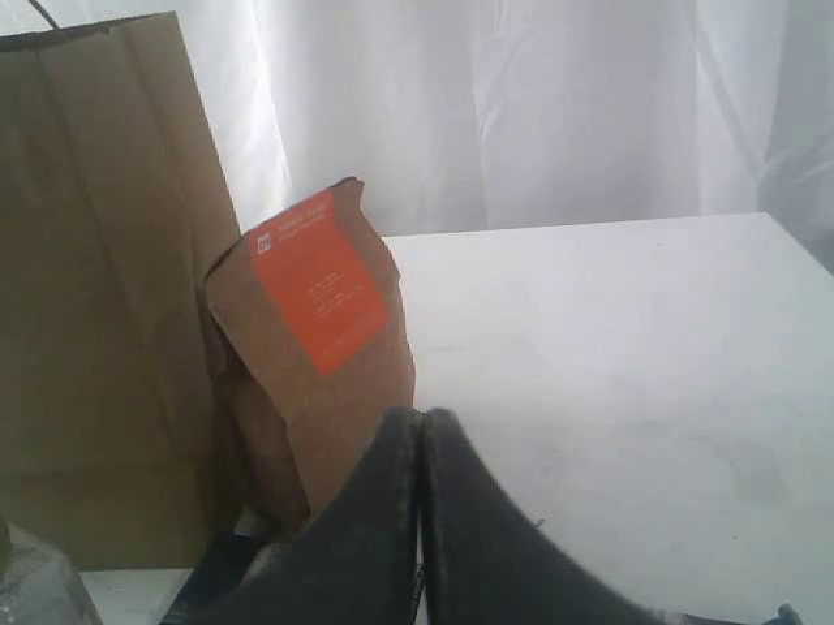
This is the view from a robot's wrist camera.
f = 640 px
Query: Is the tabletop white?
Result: Yes, the tabletop is white.
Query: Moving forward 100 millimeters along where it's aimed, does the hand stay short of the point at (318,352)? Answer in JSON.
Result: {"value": true}
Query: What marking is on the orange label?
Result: Small, pale printed text
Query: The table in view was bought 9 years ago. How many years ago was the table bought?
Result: The table was bought 9 years ago.
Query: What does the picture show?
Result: Brown paper packages, one with an orange label, stand on the left of a white table in front of a pale, sheet-like backdrop, with dark gripper parts at the bottom.
